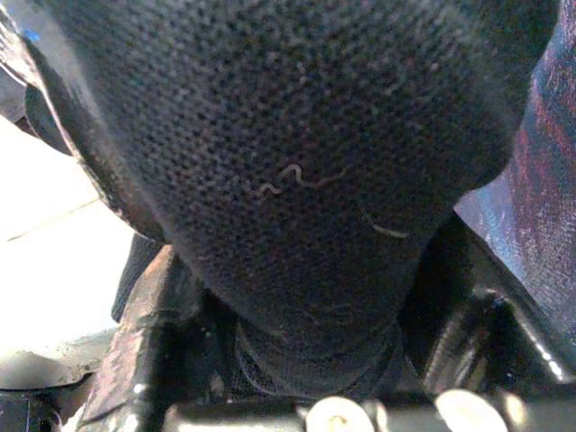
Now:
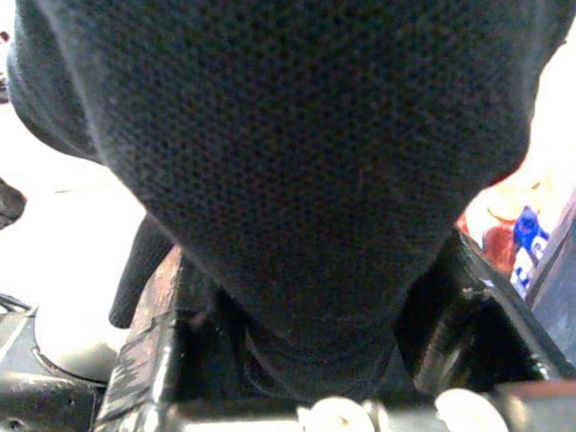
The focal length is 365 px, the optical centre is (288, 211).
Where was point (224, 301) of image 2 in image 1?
on the gripper
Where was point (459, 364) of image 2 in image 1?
on the gripper
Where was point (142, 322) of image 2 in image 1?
on the gripper
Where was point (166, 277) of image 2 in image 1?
on the gripper
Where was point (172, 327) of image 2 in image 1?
moved
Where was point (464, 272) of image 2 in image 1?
on the gripper
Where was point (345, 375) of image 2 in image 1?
on the gripper
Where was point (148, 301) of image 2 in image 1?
on the gripper
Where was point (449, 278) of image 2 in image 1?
on the gripper
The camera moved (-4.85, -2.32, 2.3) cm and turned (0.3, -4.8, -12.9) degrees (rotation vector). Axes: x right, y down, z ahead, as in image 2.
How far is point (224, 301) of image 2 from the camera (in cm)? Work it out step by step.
Same point in image 1: it moves with the camera, so can't triangulate
Depth by eye ≈ 6.1 cm
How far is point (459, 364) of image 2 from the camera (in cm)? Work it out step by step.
Same point in image 1: it moves with the camera, so can't triangulate
Depth by eye ≈ 6.2 cm
